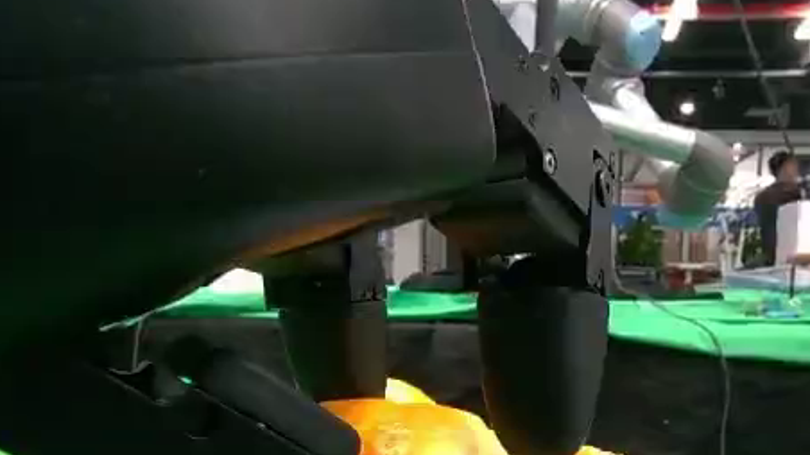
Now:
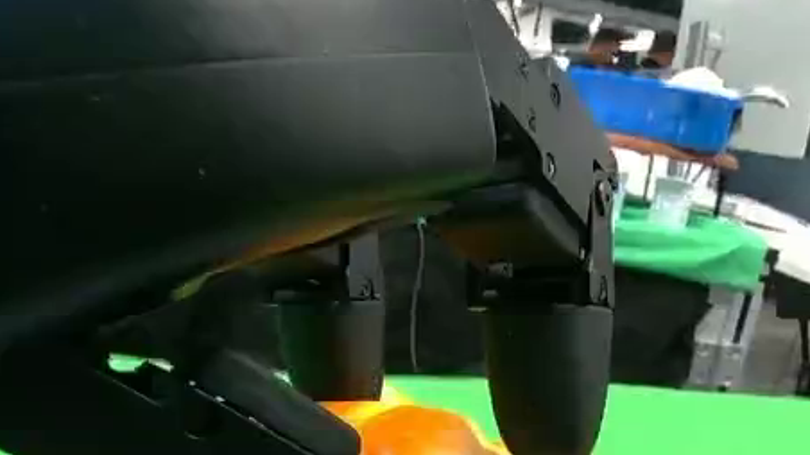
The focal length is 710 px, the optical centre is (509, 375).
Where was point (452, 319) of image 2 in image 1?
[760, 446]
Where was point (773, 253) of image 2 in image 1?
out of view
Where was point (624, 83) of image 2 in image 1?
out of view
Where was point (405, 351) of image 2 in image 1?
out of view
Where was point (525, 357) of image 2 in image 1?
moved
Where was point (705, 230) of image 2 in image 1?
out of view
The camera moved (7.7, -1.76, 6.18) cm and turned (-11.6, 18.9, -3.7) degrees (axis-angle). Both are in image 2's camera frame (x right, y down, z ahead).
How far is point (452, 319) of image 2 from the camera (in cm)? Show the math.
Match in image 1: (760, 446)
Lens distortion: small
Corrected for the turn = (760, 446) rotated by (11.6, -18.9, 3.7) degrees = (515, 308)
Shift in x = 515 - 452 = 63 px
Pixels from centre = 515 - 509 = 6 px
Depth = (focal length * move right - pixels from centre * move ahead) / shift = (710 * 7.7 - 6 * 6.18) / 63 = (5467 - 37.08) / 63 = 5429.92 / 63 = 86.2 cm
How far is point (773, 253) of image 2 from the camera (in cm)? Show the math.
Match in image 1: out of view, so can't triangulate
Depth by eye ≈ 91.2 cm
